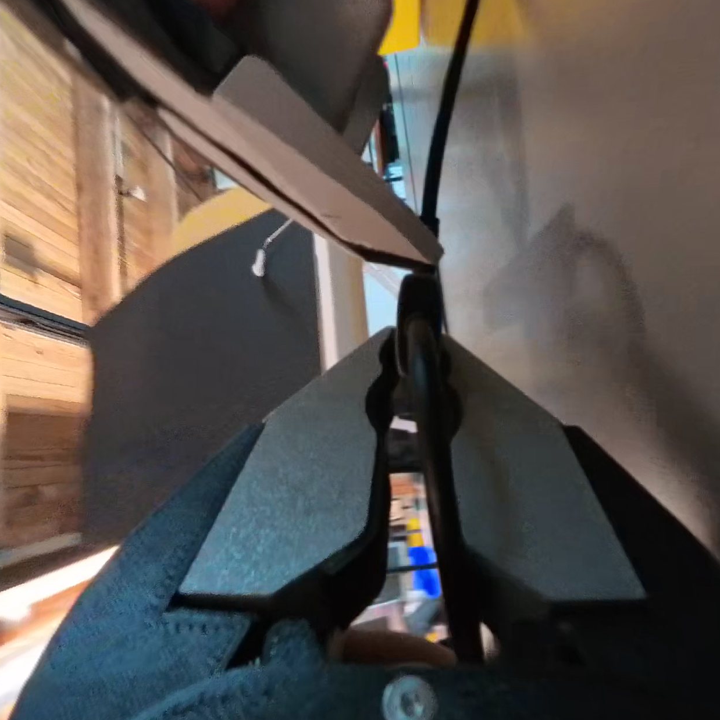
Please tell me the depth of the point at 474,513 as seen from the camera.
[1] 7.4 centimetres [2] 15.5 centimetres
[1] 7.4 centimetres

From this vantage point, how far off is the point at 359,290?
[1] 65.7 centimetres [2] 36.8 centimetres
[2] 36.8 centimetres

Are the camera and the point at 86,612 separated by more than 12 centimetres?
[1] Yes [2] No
[2] No

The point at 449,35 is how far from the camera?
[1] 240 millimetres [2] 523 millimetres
[1] 240 millimetres

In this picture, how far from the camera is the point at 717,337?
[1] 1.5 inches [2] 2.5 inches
[2] 2.5 inches

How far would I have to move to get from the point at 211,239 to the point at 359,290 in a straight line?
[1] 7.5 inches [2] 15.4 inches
[1] 7.5 inches

